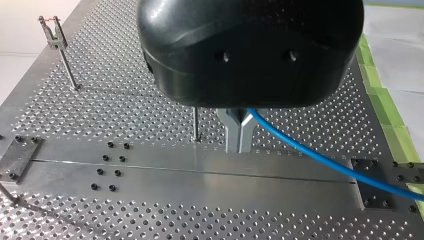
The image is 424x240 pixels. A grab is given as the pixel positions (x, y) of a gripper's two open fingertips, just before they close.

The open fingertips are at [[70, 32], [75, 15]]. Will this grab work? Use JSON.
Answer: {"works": false, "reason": "slips"}

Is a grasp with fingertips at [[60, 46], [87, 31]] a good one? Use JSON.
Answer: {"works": false, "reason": "misses"}

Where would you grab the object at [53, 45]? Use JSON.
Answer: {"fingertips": [[37, 32], [68, 31]]}

